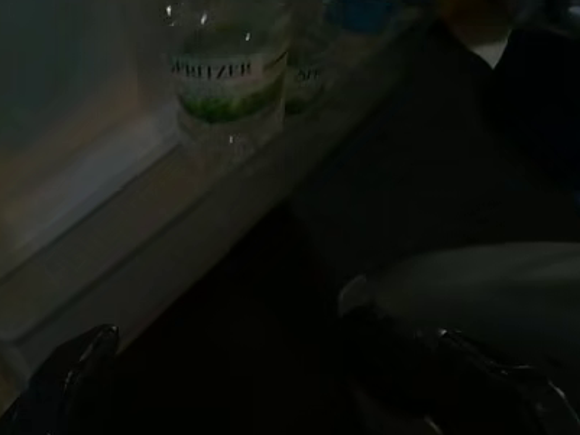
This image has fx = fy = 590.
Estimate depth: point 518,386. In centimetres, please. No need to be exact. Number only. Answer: 9
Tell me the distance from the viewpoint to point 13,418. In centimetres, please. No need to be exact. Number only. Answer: 7
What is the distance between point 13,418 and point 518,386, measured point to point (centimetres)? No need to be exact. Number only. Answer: 7
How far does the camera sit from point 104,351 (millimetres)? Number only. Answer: 94
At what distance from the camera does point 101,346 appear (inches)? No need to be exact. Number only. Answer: 4
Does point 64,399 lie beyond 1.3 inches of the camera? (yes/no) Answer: Yes
